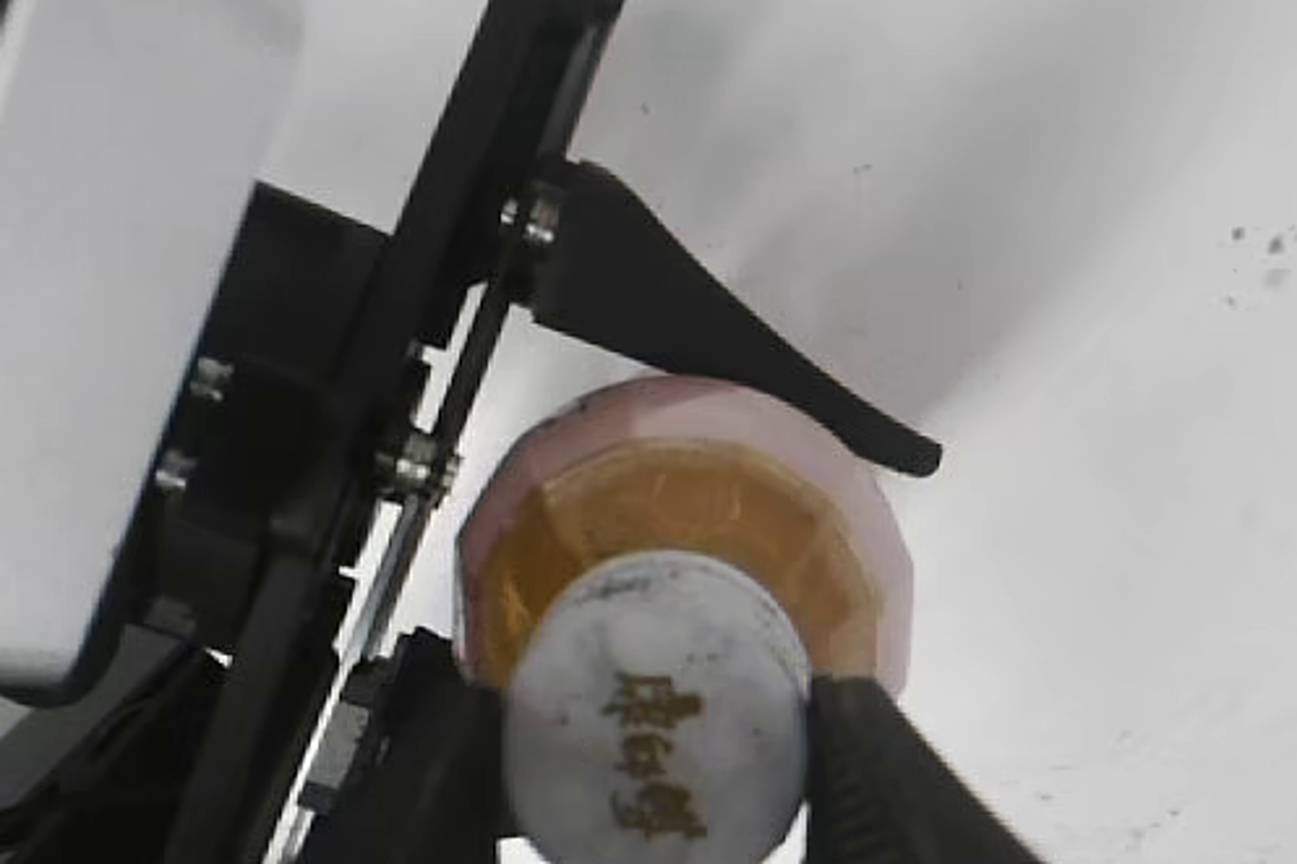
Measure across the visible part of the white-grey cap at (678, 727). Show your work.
Real span ≈ 2.7 cm
Edge pixels: (504, 722), (804, 731)
Span in pixels = √((804 - 504)² + (731 - 722)²) = 300 px
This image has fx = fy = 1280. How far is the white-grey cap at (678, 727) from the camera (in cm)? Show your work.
Distance = focal length · real span / span in pixels = 1280 · 2.7 / 300 = 11.5 cm
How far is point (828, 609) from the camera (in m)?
0.149
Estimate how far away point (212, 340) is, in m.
0.160
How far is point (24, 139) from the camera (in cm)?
10.1
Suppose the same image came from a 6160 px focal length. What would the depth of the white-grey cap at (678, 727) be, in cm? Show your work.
Distance = focal length · real span / span in pixels = 6160 · 2.7 / 300 = 55.4 cm
